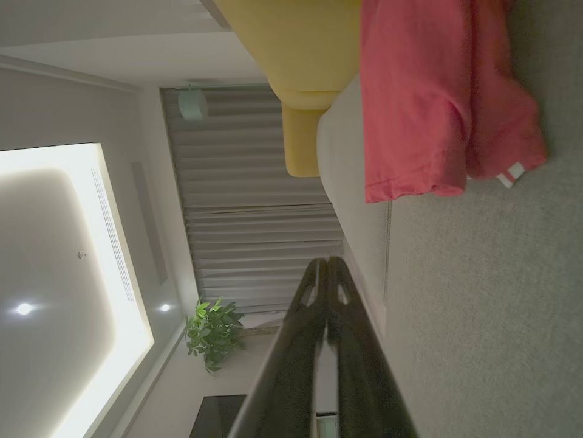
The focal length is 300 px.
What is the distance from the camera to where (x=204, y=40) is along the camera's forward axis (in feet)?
5.915

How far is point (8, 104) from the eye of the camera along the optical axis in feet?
7.061

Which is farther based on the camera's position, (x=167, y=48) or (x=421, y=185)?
(x=167, y=48)

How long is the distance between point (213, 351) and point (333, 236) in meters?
2.017

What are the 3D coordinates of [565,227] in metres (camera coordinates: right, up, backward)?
(0.120, -0.003, -0.118)

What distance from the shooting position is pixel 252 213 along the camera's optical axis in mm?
3956

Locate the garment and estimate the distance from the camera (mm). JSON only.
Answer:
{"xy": [439, 103], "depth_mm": 150}

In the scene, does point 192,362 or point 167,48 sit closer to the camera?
point 167,48

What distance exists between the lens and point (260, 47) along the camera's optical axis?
0.779 meters

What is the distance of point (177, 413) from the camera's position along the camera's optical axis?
9.406 feet

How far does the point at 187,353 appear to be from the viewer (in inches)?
145.08

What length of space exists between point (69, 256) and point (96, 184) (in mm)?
725

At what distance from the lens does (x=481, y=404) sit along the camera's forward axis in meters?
0.172

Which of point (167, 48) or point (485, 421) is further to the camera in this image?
point (167, 48)

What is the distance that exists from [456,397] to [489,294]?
94 millimetres

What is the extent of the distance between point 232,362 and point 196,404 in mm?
579

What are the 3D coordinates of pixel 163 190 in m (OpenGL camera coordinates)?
(-1.559, 0.338, -3.905)

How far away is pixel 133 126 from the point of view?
3606mm
